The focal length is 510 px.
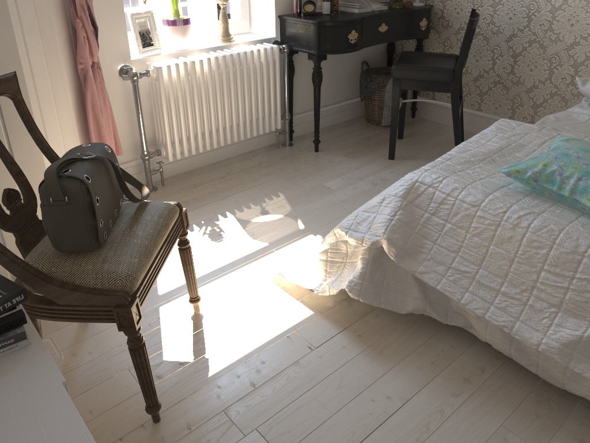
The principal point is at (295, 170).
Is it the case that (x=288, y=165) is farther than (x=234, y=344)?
Yes

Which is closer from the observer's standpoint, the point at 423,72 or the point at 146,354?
the point at 146,354

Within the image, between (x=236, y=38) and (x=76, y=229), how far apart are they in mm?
2053

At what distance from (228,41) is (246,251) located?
4.41 feet

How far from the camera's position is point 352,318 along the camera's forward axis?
184 cm

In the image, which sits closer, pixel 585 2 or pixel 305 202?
pixel 305 202

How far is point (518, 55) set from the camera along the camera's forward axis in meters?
3.18

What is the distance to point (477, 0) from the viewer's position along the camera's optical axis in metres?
3.28

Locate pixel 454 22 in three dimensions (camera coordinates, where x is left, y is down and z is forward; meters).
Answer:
(-1.08, -1.00, 3.45)

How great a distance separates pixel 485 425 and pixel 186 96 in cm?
201

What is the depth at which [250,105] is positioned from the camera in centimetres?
304

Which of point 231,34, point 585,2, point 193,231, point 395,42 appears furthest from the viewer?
point 395,42

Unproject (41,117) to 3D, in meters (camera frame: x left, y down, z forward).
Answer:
(0.90, -0.19, 1.82)

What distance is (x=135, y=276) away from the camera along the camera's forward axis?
132cm

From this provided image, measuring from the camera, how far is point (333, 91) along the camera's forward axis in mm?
3657

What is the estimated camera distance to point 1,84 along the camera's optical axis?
4.87 ft

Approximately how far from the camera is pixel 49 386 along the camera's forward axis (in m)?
1.01

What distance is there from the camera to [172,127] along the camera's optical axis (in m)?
2.71

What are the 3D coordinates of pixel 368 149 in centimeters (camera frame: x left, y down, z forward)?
(-48, -13, 330)

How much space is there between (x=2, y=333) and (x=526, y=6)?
10.2 ft

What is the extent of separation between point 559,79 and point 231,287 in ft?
7.63

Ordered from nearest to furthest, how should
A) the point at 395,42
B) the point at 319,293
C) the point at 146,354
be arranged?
the point at 146,354, the point at 319,293, the point at 395,42

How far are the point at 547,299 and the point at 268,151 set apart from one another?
6.93 feet
